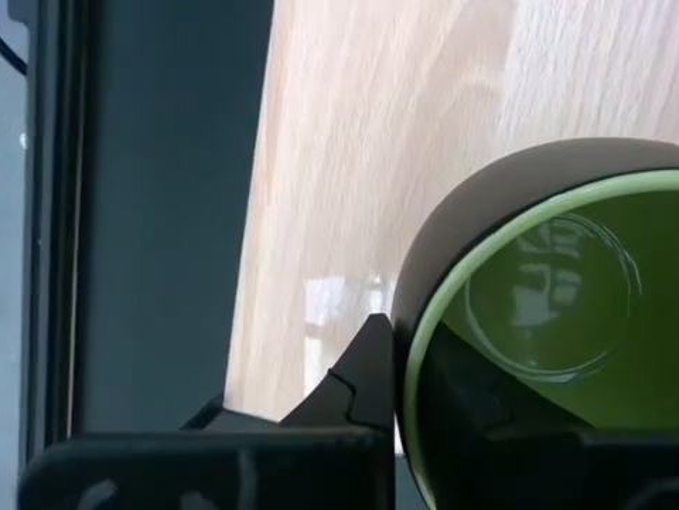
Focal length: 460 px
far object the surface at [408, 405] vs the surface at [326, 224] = surface at [326, 224]
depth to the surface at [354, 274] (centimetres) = 23.2
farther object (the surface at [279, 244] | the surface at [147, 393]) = surface at [147, 393]
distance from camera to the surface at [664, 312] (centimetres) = 12.4
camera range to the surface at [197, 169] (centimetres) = 27.9
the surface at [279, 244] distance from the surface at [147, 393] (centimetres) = 15.1
